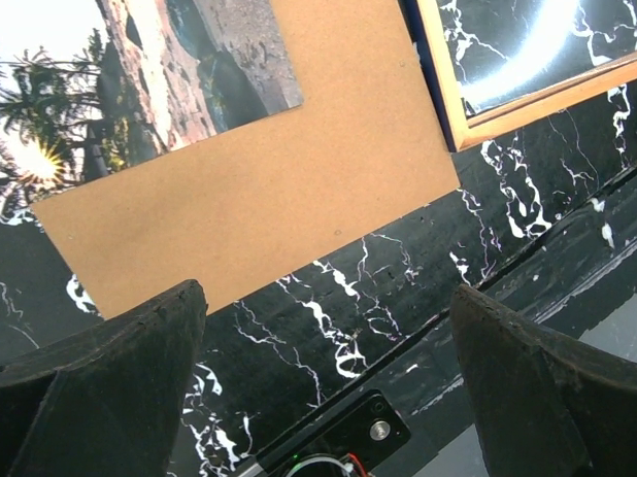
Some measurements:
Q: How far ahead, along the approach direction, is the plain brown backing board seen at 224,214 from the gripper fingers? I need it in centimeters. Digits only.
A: 14.8
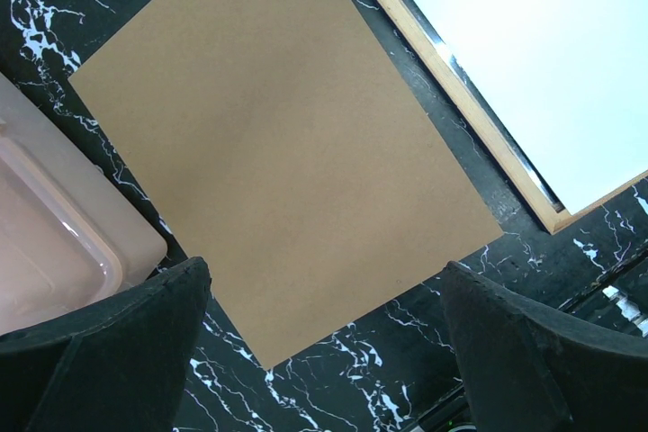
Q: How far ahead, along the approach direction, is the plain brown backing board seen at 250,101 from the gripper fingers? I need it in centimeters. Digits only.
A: 27.3
